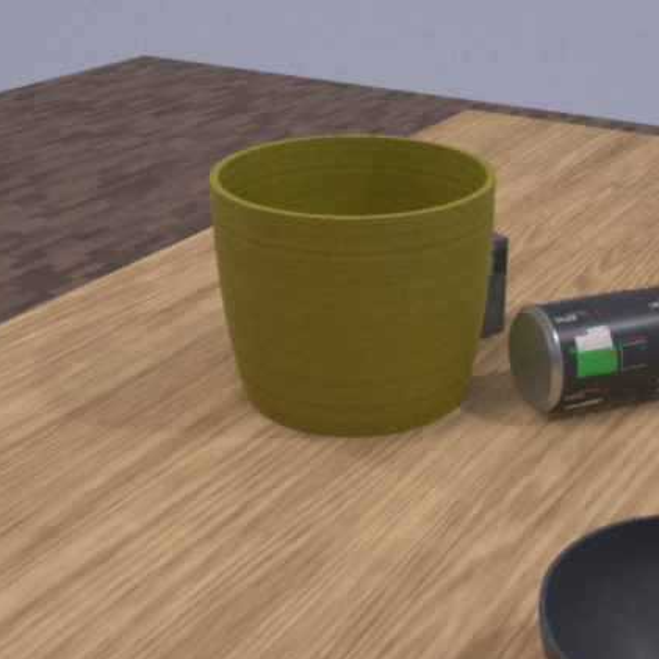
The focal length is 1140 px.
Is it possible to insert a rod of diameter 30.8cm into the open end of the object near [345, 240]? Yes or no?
no
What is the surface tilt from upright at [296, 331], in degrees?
4
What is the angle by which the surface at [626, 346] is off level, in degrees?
65
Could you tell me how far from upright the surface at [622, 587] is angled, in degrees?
31
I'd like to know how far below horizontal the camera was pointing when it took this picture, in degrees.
24
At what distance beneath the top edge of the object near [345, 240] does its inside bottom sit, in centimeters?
13.2
